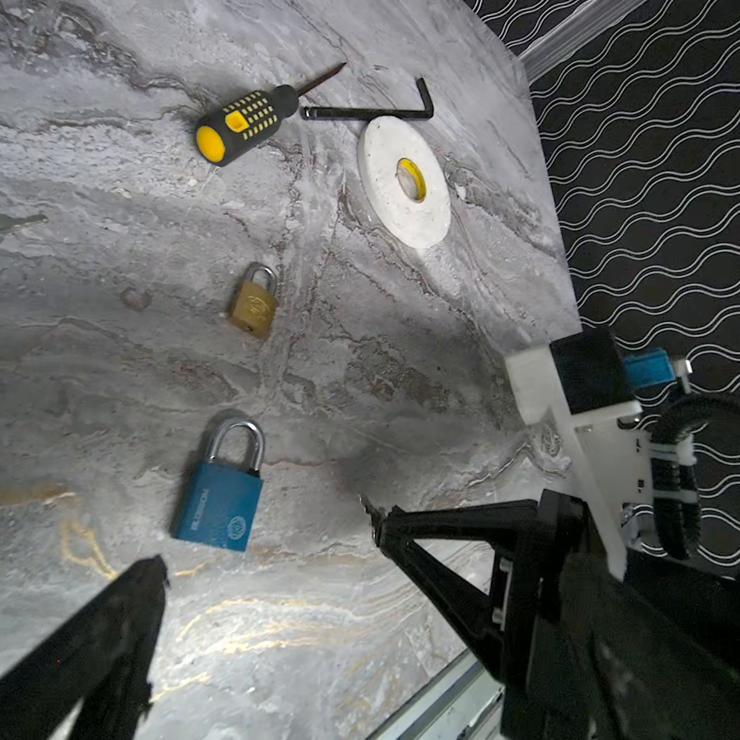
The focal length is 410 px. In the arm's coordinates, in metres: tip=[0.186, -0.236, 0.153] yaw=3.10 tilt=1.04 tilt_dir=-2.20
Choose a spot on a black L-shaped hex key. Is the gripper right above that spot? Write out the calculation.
Black L-shaped hex key: pixel (367, 113)
Where the gripper would land: (148, 545)
Gap right in the picture ≈ 0.131 m
Gap up in the picture ≈ 0.326 m
Picture right, in the arm's axes = (cos(yaw), sin(yaw)) = (cos(3.10), sin(3.10)) = (-0.999, 0.042)
Picture up, in the arm's axes = (-sin(yaw), cos(yaw)) = (-0.042, -0.999)
Move = gap right * picture right + gap up * picture up = 0.131 * (-0.999, 0.042) + 0.326 * (-0.042, -0.999) = (-0.145, -0.320) m
Goal = tip + move = (0.186, -0.236) + (-0.145, -0.320) = (0.041, -0.556) m
Length of the move = sqrt((-0.145)^2 + (-0.320)^2) = 0.351 m
Lined up (within 0.02 m)? 0.351 >= 0.02, so no
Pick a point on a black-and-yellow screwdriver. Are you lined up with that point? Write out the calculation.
Black-and-yellow screwdriver: pixel (245, 122)
Where the gripper would land: (148, 545)
Gap right in the picture ≈ 0.010 m
Gap up in the picture ≈ 0.217 m
Picture right, in the arm's axes = (cos(yaw), sin(yaw)) = (cos(3.10), sin(3.10)) = (-0.999, 0.042)
Picture up, in the arm's axes = (-sin(yaw), cos(yaw)) = (-0.042, -0.999)
Move = gap right * picture right + gap up * picture up = 0.010 * (-0.999, 0.042) + 0.217 * (-0.042, -0.999) = (-0.019, -0.216) m
Goal = tip + move = (0.186, -0.236) + (-0.019, -0.216) = (0.167, -0.452) m
Length of the move = sqrt((-0.019)^2 + (-0.216)^2) = 0.217 m
Lined up (within 0.02 m)? 0.217 >= 0.02, so no
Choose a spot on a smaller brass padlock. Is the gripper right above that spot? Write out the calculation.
Smaller brass padlock: pixel (253, 301)
Where the gripper would land: (148, 545)
Gap right in the picture ≈ 0.036 m
Gap up in the picture ≈ 0.124 m
Picture right, in the arm's axes = (cos(yaw), sin(yaw)) = (cos(3.10), sin(3.10)) = (-0.999, 0.042)
Picture up, in the arm's axes = (-sin(yaw), cos(yaw)) = (-0.042, -0.999)
Move = gap right * picture right + gap up * picture up = 0.036 * (-0.999, 0.042) + 0.124 * (-0.042, -0.999) = (-0.041, -0.122) m
Goal = tip + move = (0.186, -0.236) + (-0.041, -0.122) = (0.145, -0.358) m
Length of the move = sqrt((-0.041)^2 + (-0.122)^2) = 0.129 m
Lined up (within 0.02 m)? 0.129 >= 0.02, so no
